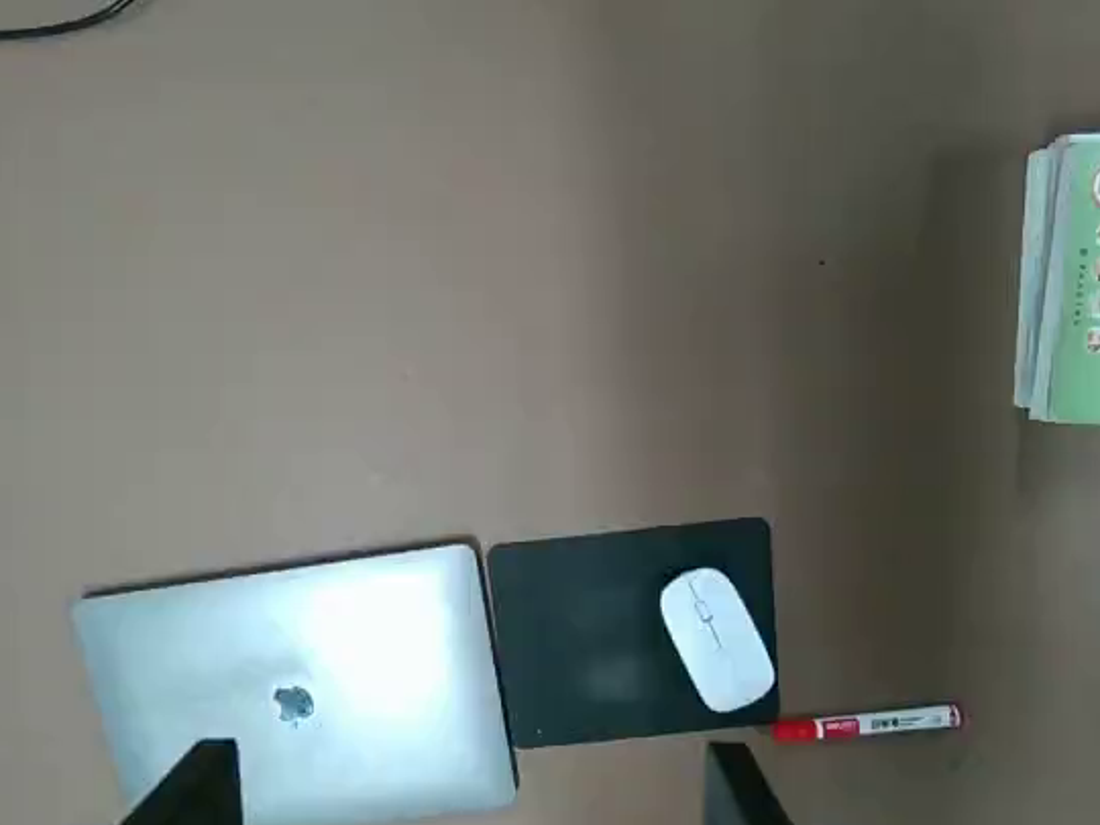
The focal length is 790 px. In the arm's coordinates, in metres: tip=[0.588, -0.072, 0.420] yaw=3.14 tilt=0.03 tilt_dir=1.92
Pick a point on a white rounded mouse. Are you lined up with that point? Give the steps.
White rounded mouse: at (705, 616)
Going straight down, the gripper lands at: (512, 474)
Offset right in the image ≈ 0.137 m
Offset up in the image ≈ -0.101 m
Image right, in the arm's axes = (cos(yaw), sin(yaw)) = (cos(3.14), sin(3.14)) = (-1.000, 0.002)
Image up, in the arm's axes = (-sin(yaw), cos(yaw)) = (-0.002, -1.000)
Move = offset right × image right + offset up × image up = 0.137 × (-1.000, 0.002) + (-0.101) × (-0.002, -1.000) = (-0.137, 0.101) m
Goal = tip + move = (0.588, -0.072) + (-0.137, 0.101) = (0.451, 0.029) m
Length of the move = √((-0.137)² + 0.101²) = 0.170 m
Lined up (within 0.02 m)? 0.170 ≥ 0.02, so no
